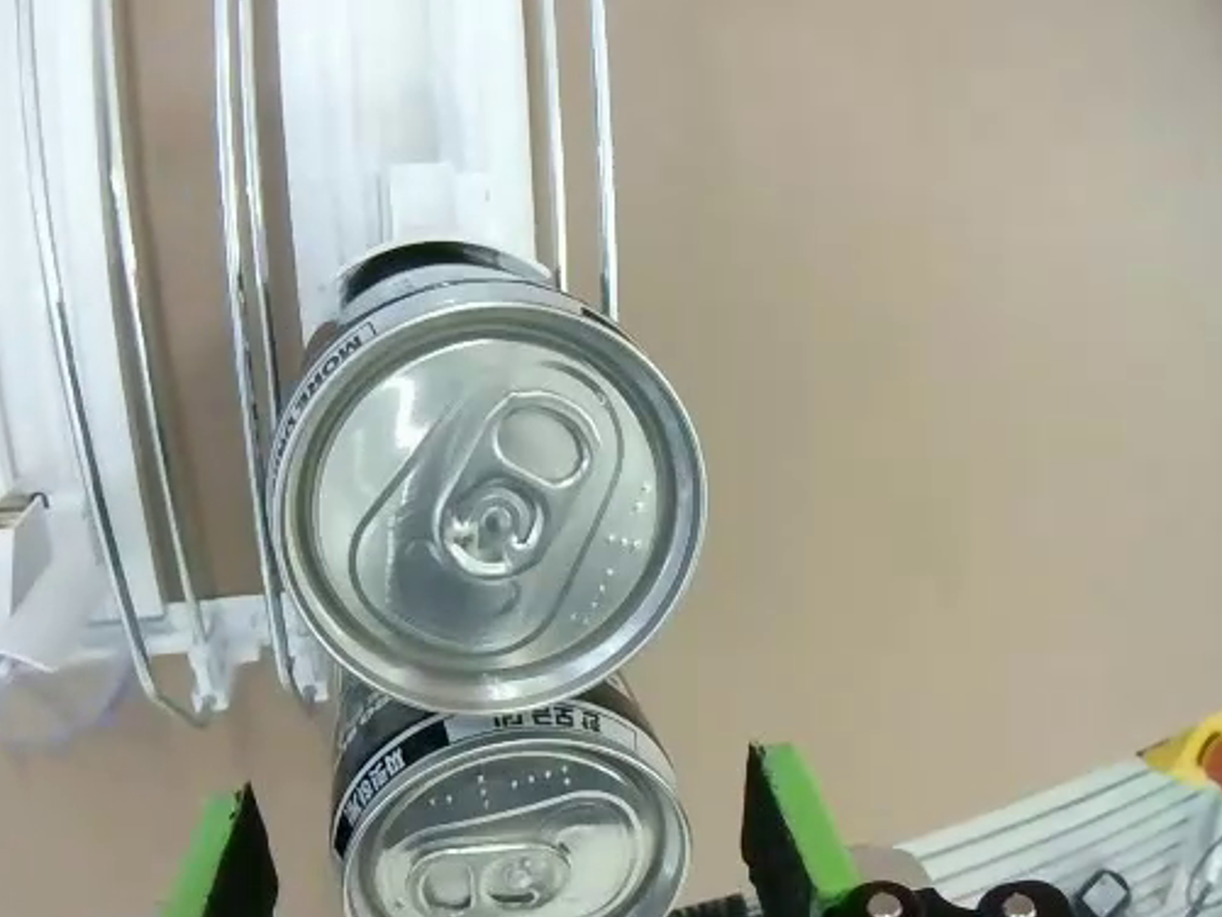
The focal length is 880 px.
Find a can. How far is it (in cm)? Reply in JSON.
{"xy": [489, 486], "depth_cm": 10.7}
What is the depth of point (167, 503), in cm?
24.6
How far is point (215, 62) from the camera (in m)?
0.205
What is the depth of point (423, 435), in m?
0.105
